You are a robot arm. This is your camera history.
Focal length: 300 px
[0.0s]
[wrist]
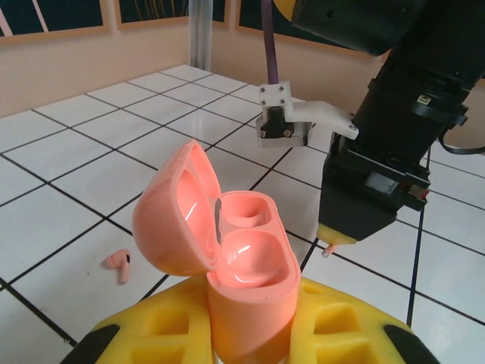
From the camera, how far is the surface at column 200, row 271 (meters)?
The depth is 0.062 meters.
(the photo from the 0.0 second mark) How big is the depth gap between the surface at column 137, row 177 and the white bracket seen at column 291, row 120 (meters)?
I'd say 0.157 meters.
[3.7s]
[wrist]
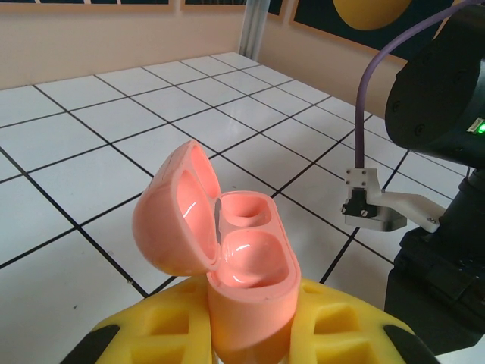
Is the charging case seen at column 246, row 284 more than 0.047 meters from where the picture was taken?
yes
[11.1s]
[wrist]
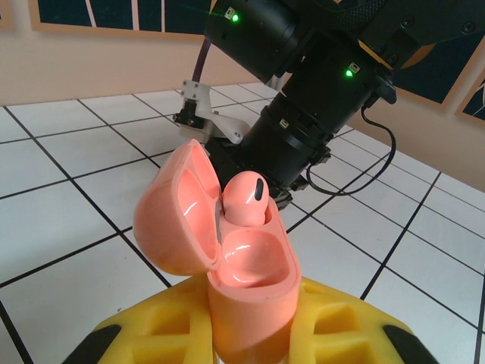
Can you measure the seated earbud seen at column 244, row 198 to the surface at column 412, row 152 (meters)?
That's roughly 0.722 meters.
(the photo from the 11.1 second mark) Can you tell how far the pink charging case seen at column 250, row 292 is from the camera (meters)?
0.061 meters from the camera.
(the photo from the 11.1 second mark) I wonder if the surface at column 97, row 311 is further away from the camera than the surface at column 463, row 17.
yes
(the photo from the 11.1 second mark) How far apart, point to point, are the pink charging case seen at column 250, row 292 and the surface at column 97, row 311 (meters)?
Around 0.203 meters.
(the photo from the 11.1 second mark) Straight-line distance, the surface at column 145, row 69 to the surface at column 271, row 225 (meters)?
About 0.552 meters.
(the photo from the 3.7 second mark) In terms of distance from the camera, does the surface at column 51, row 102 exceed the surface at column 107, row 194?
yes
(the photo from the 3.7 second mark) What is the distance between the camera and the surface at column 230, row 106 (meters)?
Roughly 0.538 meters.
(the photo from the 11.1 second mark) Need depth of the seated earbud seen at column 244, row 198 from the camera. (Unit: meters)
Approximately 0.089 meters.
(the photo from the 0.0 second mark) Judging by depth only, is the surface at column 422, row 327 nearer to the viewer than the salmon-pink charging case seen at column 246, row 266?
no
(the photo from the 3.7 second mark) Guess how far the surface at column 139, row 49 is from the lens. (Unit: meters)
Roughly 0.574 meters from the viewpoint.
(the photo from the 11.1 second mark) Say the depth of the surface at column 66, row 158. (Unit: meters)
About 0.354 meters from the camera.
